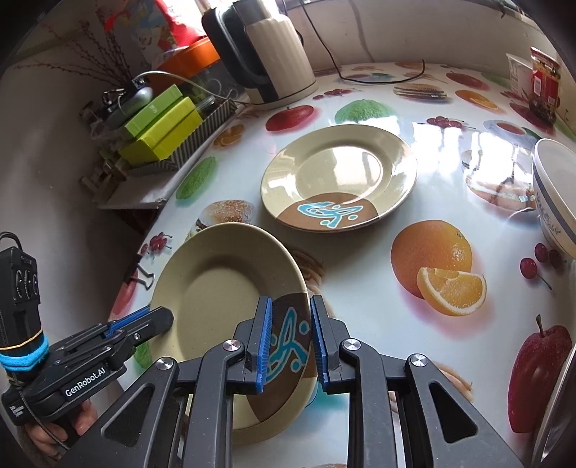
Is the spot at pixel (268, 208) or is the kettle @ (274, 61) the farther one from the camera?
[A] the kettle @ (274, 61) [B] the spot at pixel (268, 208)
A
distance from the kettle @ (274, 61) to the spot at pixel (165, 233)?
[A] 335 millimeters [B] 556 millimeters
A
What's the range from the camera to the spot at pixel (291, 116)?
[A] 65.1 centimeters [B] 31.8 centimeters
B
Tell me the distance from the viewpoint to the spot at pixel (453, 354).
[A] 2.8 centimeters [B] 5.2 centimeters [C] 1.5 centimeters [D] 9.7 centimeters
D
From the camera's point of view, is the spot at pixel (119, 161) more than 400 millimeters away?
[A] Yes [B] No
A
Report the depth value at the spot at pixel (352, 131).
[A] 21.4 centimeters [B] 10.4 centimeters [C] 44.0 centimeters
A
